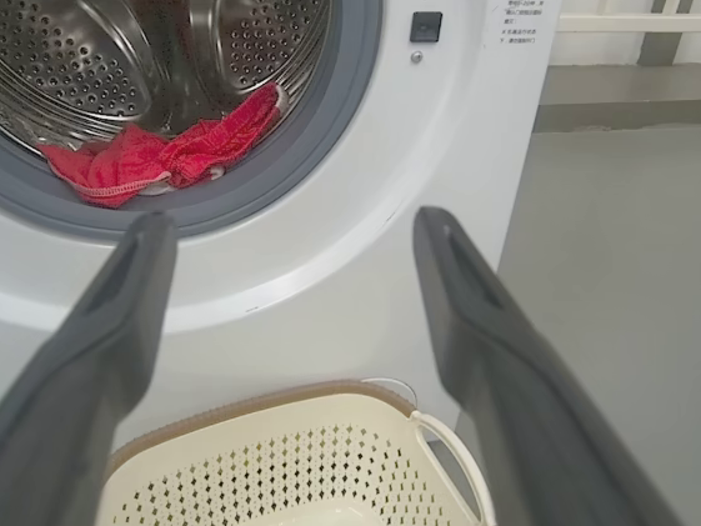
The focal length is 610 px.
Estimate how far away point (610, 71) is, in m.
1.69
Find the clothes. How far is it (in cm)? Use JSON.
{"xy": [161, 155], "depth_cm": 51.2}
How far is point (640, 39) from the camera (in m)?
1.74
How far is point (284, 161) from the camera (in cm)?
47.2
